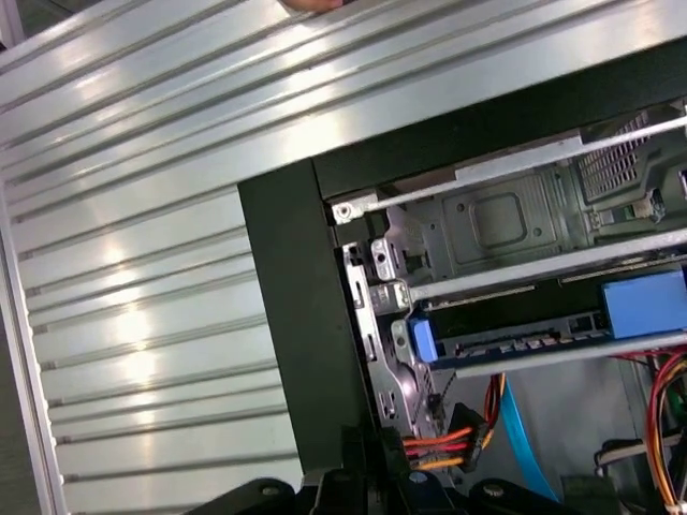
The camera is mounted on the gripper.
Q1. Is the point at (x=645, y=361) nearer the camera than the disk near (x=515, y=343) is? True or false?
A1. false

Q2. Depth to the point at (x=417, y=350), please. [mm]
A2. 175 mm

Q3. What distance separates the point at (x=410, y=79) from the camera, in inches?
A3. 13.0 in

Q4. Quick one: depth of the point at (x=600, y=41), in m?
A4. 0.293 m

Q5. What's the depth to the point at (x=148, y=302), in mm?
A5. 404 mm

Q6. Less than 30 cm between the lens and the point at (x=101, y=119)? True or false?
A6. false

